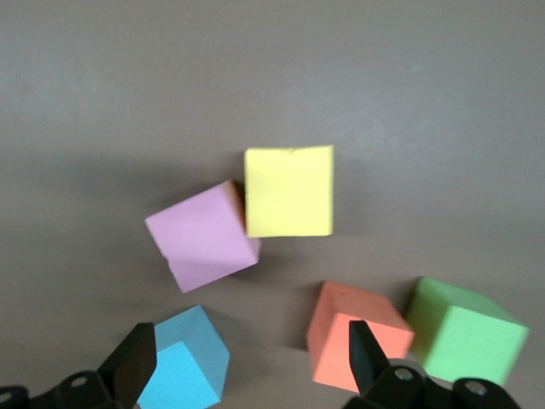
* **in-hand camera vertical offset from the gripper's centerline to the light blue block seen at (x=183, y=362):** down by 0.065 m
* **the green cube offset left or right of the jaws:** right by 0.154 m
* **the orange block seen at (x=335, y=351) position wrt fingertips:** right by 0.056 m; down by 0.057 m; forward by 0.073 m
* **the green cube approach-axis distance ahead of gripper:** 0.075 m
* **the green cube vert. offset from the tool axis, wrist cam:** down by 0.051 m
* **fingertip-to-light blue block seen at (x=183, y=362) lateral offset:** left by 0.056 m
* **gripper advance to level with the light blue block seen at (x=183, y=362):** 0.072 m
